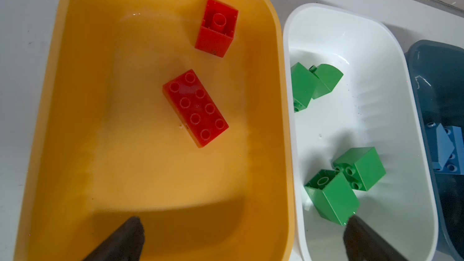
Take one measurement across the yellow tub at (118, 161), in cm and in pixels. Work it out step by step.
Actual size ≈ 16.3 cm
Opposite edges: (37, 120), (288, 122)
Size in pixels = √((288 - 37)² + (122 - 120)²) = 251 px
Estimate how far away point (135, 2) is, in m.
0.195
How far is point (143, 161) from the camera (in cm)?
18.8
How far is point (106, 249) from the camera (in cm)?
7.3
